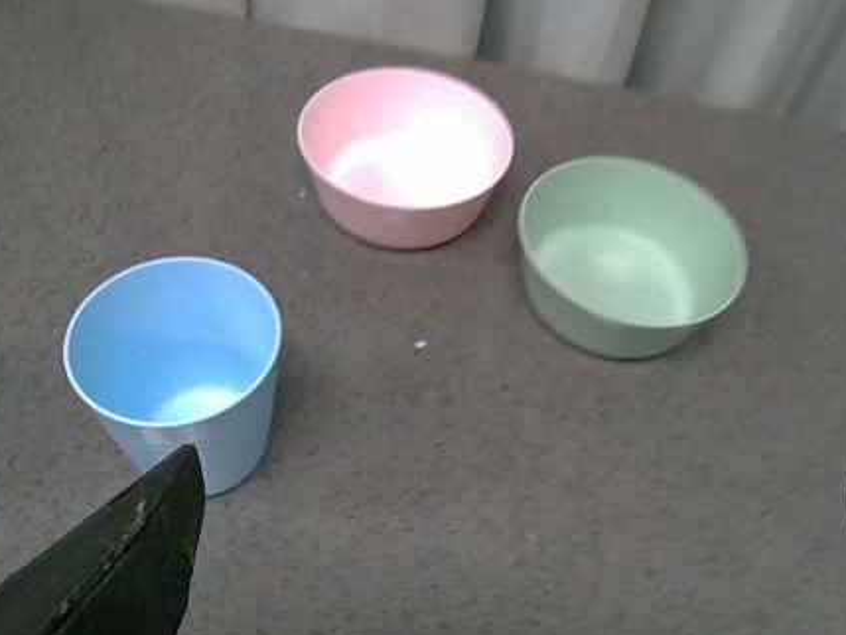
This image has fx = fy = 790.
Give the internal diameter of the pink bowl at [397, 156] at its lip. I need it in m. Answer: 0.113 metres.
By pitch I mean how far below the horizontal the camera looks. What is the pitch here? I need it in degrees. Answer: 52°.
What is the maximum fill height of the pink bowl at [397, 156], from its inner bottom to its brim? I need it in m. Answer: 0.043 metres.
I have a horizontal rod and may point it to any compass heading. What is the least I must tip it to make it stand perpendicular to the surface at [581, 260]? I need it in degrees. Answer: 83°.
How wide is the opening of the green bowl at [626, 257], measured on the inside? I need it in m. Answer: 0.109 metres.
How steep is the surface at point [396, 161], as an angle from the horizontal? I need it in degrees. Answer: 9°.
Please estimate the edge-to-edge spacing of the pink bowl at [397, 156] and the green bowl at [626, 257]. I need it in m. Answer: 0.017 metres.
